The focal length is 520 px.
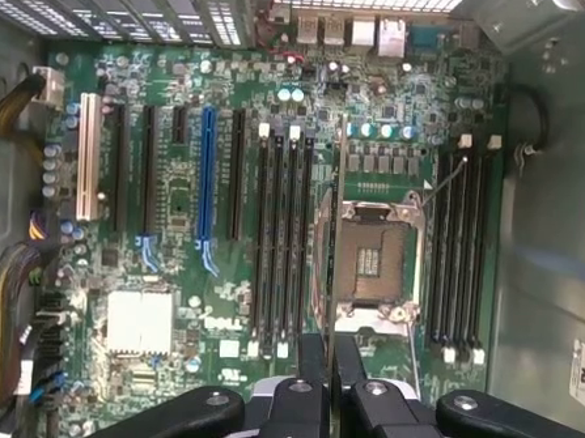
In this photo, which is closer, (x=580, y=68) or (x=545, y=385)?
(x=580, y=68)

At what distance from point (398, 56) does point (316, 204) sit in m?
0.11

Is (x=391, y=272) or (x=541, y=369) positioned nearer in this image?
(x=541, y=369)

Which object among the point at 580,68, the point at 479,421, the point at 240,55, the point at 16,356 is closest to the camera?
the point at 479,421

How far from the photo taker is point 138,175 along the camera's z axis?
1.163 feet

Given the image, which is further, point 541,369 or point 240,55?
point 240,55

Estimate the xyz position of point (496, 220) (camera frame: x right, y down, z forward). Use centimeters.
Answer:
(14.4, 0.1, 36.6)

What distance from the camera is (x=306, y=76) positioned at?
35.2 centimetres

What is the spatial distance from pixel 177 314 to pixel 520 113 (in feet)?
0.89

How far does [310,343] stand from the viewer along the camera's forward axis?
0.476 feet

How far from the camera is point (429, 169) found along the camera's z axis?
36.1 cm

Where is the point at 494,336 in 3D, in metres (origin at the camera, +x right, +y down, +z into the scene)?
(0.143, 0.083, 0.369)

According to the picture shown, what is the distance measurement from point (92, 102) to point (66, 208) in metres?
0.07

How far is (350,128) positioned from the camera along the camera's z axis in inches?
13.80

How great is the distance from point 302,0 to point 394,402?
0.26 meters

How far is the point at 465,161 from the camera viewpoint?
358 mm

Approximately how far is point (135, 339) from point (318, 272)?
0.447 feet

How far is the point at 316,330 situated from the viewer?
14.36 inches

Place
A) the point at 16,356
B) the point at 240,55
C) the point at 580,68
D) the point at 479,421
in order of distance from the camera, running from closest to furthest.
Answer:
the point at 479,421, the point at 580,68, the point at 16,356, the point at 240,55

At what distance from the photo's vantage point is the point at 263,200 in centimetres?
35.7

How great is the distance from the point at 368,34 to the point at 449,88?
0.242 ft

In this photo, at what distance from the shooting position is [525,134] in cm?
33.5

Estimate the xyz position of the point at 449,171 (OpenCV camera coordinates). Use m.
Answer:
(0.109, -0.033, 0.360)
